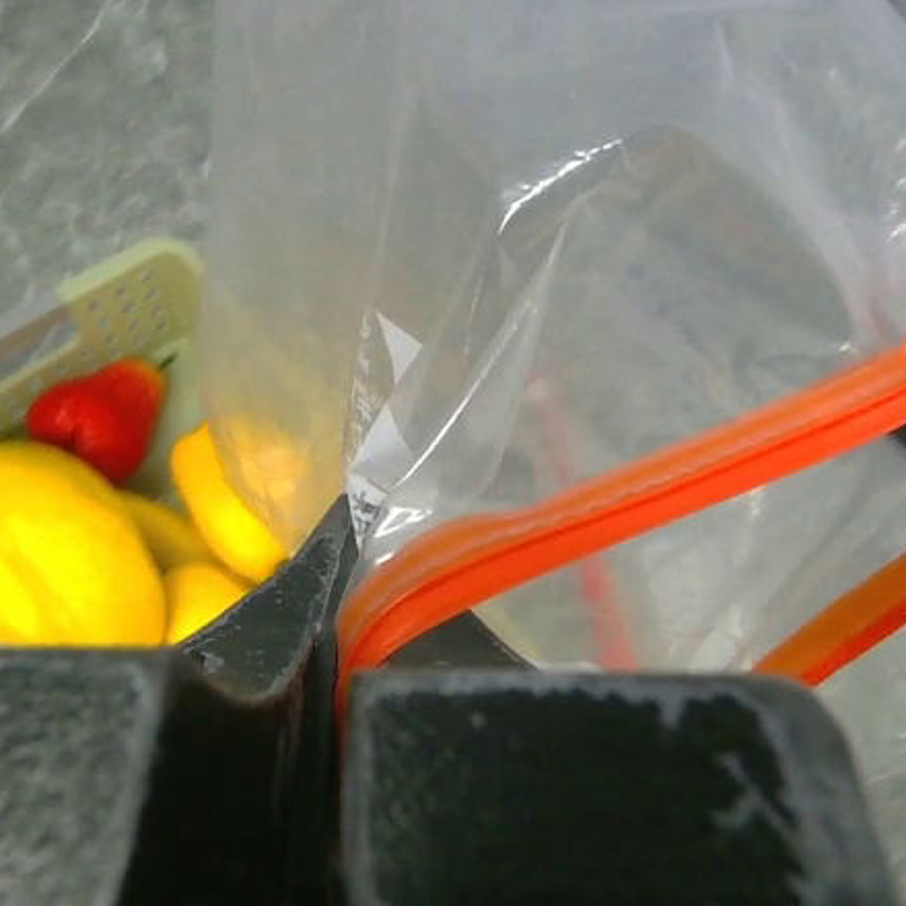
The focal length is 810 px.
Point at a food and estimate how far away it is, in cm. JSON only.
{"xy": [97, 416], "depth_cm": 39.0}
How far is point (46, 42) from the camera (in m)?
0.542
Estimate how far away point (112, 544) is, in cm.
31.5
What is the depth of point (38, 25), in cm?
54.7
